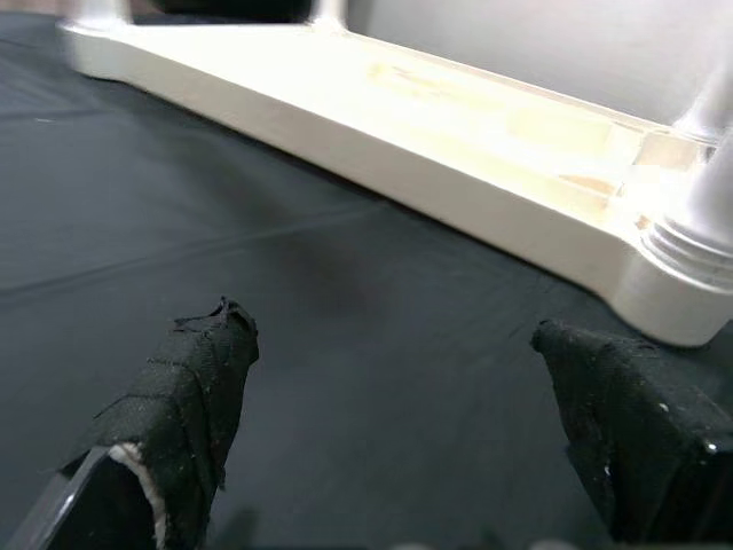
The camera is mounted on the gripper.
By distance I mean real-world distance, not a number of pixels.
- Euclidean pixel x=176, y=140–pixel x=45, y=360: 0.217 m
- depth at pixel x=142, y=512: 0.061 m
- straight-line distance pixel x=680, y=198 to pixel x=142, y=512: 0.243 m
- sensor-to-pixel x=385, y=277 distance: 0.234 m
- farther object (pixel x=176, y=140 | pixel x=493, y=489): pixel x=176, y=140
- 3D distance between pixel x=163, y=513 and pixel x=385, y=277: 0.177 m
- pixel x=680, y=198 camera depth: 0.215 m
